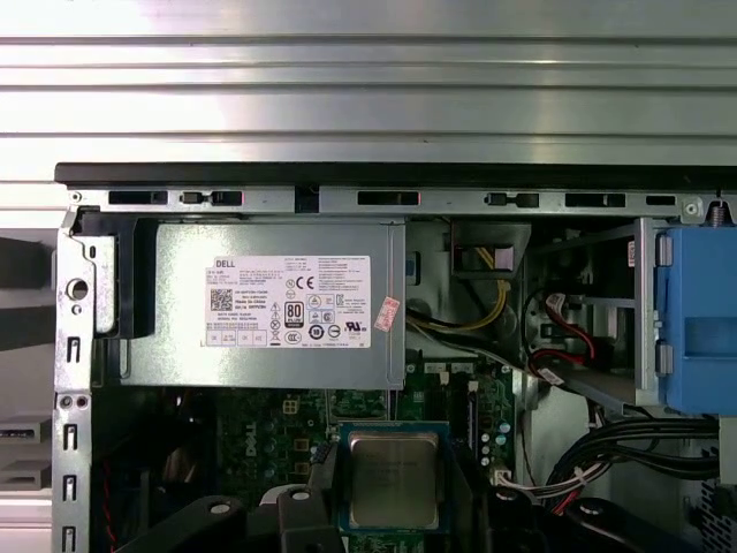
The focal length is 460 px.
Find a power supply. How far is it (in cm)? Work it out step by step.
Position in the image: (272, 305)
Opposite edges: (155, 301), (402, 304)
Size in pixels = √((402 − 155)² + (304 − 301)²) = 247 px
Real size ≈ 11.5 cm
Distance from the camera = focal length × real size ÷ size in pixels = 460 × 11.5 ÷ 247 = 21.4 cm
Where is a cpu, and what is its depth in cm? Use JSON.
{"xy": [393, 477], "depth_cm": 15.0}
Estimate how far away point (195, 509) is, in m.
0.100
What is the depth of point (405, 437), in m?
0.150
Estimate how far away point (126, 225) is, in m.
0.202
